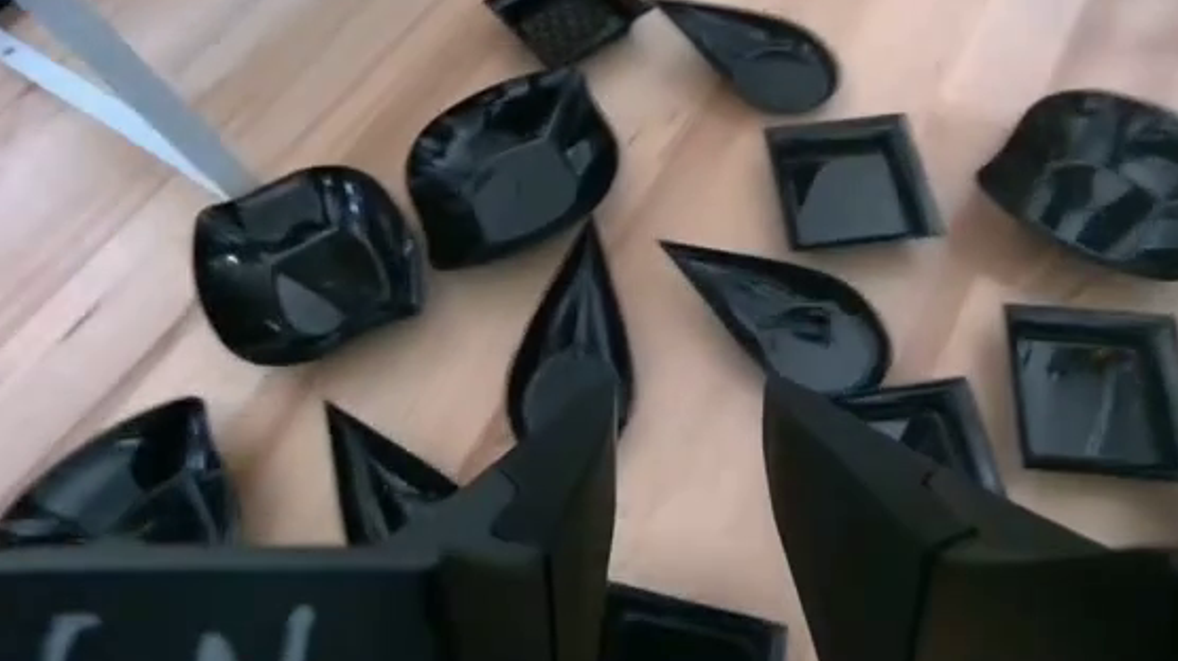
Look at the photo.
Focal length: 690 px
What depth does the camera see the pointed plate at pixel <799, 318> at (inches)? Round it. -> 10 inches
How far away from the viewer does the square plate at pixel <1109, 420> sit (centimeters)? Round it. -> 25 centimeters
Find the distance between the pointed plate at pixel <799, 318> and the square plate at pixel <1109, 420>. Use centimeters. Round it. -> 12 centimeters
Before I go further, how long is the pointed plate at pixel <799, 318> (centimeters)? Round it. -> 8 centimeters
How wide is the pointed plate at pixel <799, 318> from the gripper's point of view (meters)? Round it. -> 0.04 meters
